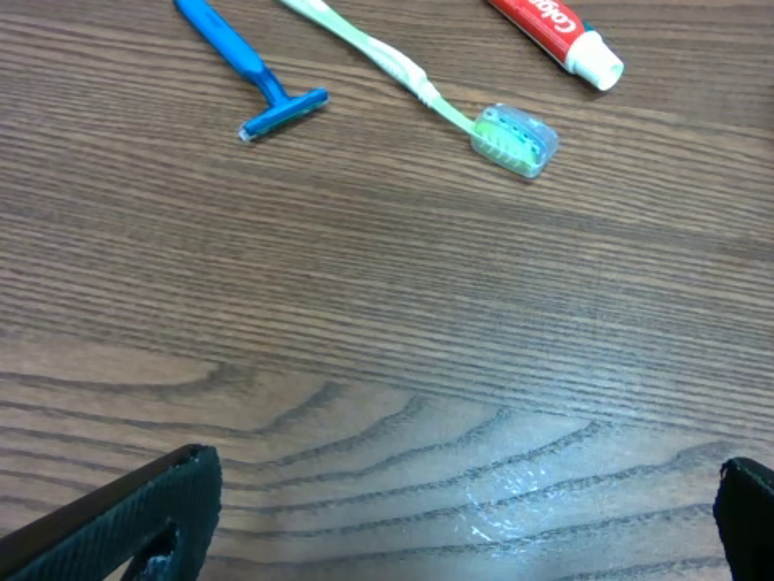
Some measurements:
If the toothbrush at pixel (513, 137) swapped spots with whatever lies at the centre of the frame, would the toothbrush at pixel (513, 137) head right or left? Left.
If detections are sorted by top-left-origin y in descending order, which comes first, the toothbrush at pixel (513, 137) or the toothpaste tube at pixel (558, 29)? The toothbrush.
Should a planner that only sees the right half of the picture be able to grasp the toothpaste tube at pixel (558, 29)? Yes.
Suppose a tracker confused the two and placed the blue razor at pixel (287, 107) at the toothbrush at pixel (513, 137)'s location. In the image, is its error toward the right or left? Right.
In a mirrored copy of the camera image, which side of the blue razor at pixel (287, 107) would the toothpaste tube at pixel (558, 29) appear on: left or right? Left.
